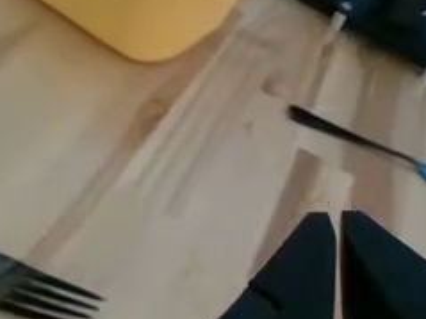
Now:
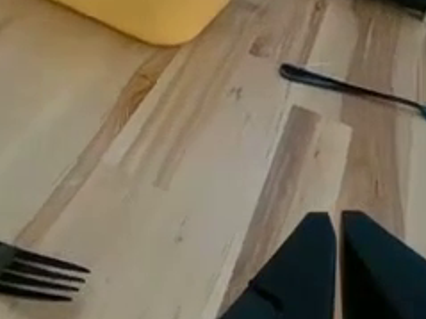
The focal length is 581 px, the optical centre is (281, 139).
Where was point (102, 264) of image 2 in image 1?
[110, 291]
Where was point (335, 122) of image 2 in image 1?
[338, 169]
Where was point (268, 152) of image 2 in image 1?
[274, 192]
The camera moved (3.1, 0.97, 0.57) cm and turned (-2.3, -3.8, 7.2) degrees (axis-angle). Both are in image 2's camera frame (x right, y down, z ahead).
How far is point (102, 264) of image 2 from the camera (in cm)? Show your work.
In image 1: (110, 291)
Lens distortion: small
With the camera's turn undone = (110, 291) rotated by (2.3, 3.8, -7.2) degrees = (171, 281)
Disparity in x = 171 - 102 = 69 px
Pixels from centre = 171 - 281 = -110 px
Depth = (focal length * move right - pixels from centre * move ahead) / disparity = (581 * 3.1 - (-110) * 0.57) / 69 = (1801.1 - (-62.7)) / 69 = 1863.8 / 69 = 27.0 cm
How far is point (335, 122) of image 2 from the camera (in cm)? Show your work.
In image 1: (338, 169)
Lens distortion: small
With the camera's turn undone = (338, 169) rotated by (2.3, 3.8, -7.2) degrees = (379, 136)
Disparity in x = 379 - 335 = 44 px
Pixels from centre = 379 - 281 = 98 px
Depth = (focal length * move right - pixels from centre * move ahead) / disparity = (581 * 3.1 - 98 * 0.57) / 44 = (1801.1 - 55.86) / 44 = 1745.24 / 44 = 39.7 cm
